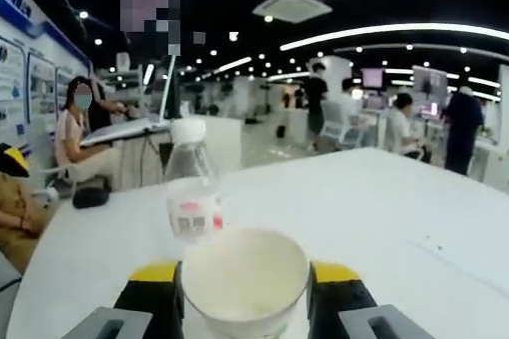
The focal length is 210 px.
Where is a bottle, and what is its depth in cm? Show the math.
Location: (194, 212)
Opposite edges: (167, 181), (217, 176)
Span in the image = sqrt((217 - 167)^2 + (181 - 176)^2) = 50 px
Physical span: about 4.7 cm
Depth = focal length * physical span / span in the image = 210 * 4.7 / 50 = 19.7 cm
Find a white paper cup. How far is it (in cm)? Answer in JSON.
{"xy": [243, 275], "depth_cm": 9.8}
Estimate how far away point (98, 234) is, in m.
0.29
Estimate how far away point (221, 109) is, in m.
4.81
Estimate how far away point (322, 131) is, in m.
2.94
